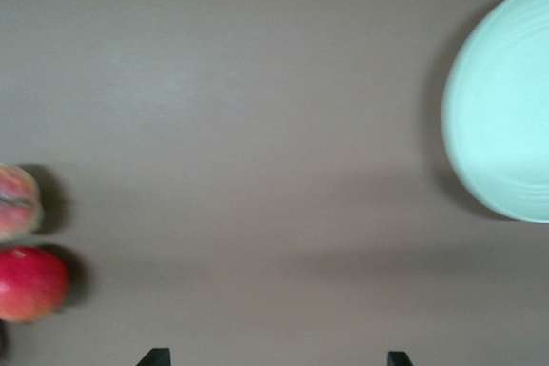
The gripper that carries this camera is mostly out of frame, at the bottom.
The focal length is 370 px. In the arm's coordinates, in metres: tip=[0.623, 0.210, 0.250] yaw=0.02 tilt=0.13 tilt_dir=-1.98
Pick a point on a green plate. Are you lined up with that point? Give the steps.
Green plate: pixel (533, 109)
Going straight down, the gripper lands at: (306, 226)
Gap right in the picture ≈ 0.226 m
Gap up in the picture ≈ 0.121 m
Picture right, in the arm's axes = (cos(yaw), sin(yaw)) = (cos(0.02), sin(0.02)) = (1.000, 0.020)
Picture up, in the arm's axes = (-sin(yaw), cos(yaw)) = (-0.020, 1.000)
Move = gap right × picture right + gap up × picture up = 0.226 × (1.000, 0.020) + 0.121 × (-0.020, 1.000) = (0.224, 0.126) m
New position = tip + move = (0.623, 0.210) + (0.224, 0.126) = (0.847, 0.336) m
Distance to move = √(0.224² + 0.126²) = 0.257 m
Lined up (within 0.02 m)? 0.257 ≥ 0.02, so no
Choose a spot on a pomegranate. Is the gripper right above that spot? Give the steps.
Pomegranate: pixel (29, 281)
Going straight down, the gripper lands at: (306, 226)
Gap right in the picture ≈ -0.281 m
Gap up in the picture ≈ -0.044 m
Picture right, in the arm's axes = (cos(yaw), sin(yaw)) = (cos(0.02), sin(0.02)) = (1.000, 0.020)
Picture up, in the arm's axes = (-sin(yaw), cos(yaw)) = (-0.020, 1.000)
Move = gap right × picture right + gap up × picture up = -0.281 × (1.000, 0.020) + (-0.044) × (-0.020, 1.000) = (-0.280, -0.050) m
New position = tip + move = (0.623, 0.210) + (-0.280, -0.050) = (0.343, 0.160) m
Distance to move = √((-0.280)² + (-0.050)²) = 0.284 m
Lined up (within 0.02 m)? 0.284 ≥ 0.02, so no
